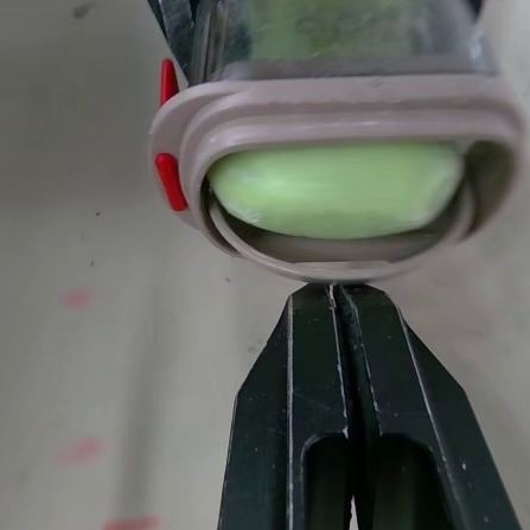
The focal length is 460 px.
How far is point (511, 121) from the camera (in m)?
0.070
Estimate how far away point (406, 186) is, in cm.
7.1
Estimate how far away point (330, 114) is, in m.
0.069
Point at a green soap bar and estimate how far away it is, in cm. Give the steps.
Location: (369, 189)
Opposite edges: (216, 197), (456, 186)
Size in pixels = √((456 − 216)² + (197 − 186)²) = 240 px
Actual size ≈ 3.9 cm
Depth = focal length × actual size / size in pixels = 460 × 3.9 / 240 = 7.5 cm
